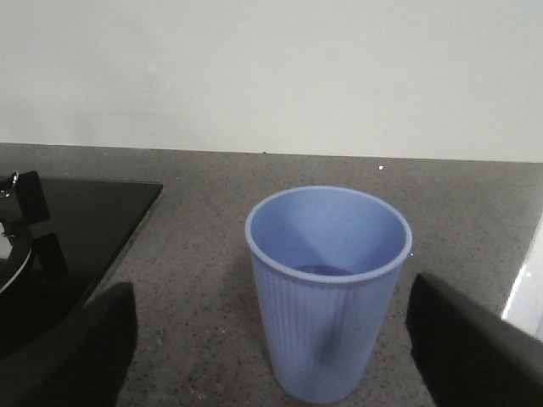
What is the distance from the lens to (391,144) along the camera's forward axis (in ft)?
1.77

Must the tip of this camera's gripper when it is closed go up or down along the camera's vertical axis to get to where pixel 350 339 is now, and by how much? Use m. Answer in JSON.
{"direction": "down", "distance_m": 0.038}

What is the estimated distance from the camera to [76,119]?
1.802ft

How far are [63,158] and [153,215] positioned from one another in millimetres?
190

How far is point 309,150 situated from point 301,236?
1.030ft

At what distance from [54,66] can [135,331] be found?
1.653ft

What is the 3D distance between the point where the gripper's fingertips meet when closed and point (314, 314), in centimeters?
7.7

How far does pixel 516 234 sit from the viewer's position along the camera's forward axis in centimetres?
38.5

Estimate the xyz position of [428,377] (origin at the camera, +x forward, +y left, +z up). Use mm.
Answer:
(106, -39, -46)

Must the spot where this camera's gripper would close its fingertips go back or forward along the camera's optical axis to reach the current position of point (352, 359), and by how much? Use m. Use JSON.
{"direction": "forward", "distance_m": 0.098}

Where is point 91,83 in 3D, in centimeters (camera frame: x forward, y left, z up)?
(52.3, 23.0, 13.9)

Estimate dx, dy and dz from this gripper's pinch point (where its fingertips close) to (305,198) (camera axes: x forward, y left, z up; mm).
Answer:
(125, -17, 29)

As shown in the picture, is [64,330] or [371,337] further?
[371,337]

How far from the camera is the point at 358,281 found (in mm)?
175

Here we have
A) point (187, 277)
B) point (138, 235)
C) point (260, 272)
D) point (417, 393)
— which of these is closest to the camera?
point (260, 272)

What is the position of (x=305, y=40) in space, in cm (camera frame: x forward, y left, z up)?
(48.4, -3.5, 17.9)

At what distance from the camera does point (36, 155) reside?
1.720ft

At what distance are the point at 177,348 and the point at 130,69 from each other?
367mm

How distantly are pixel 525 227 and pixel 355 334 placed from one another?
0.28m

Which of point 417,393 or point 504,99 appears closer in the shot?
point 417,393

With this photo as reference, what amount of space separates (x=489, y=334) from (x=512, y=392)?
0.01 metres

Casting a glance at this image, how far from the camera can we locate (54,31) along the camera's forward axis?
494 mm

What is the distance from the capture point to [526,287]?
0.32m

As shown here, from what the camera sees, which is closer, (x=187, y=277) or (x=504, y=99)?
(x=187, y=277)

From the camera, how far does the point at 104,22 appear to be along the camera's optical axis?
0.49 meters

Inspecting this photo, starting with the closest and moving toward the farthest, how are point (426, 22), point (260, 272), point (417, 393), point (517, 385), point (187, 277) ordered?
1. point (517, 385)
2. point (260, 272)
3. point (417, 393)
4. point (187, 277)
5. point (426, 22)

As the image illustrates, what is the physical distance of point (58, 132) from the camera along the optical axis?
0.56 m
